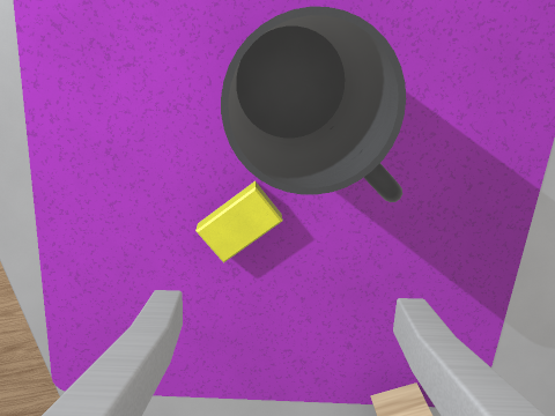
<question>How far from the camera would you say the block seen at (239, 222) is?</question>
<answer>12.0 inches</answer>
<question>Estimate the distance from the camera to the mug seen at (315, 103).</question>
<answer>11.5 inches</answer>
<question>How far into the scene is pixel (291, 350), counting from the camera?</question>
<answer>14.1 inches</answer>
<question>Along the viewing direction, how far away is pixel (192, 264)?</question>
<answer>13.0 inches</answer>
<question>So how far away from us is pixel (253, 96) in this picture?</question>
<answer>11.4 inches</answer>
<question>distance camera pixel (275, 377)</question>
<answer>14.4 inches</answer>
